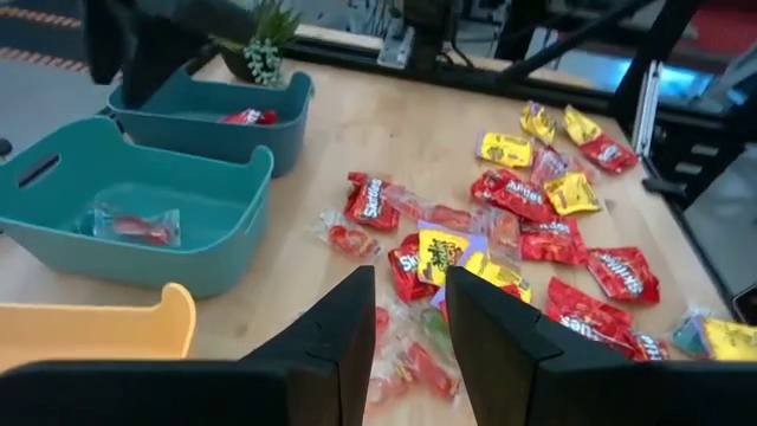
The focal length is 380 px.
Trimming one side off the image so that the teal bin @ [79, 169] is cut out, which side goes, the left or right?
Left
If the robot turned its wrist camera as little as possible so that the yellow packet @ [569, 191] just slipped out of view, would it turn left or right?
Left
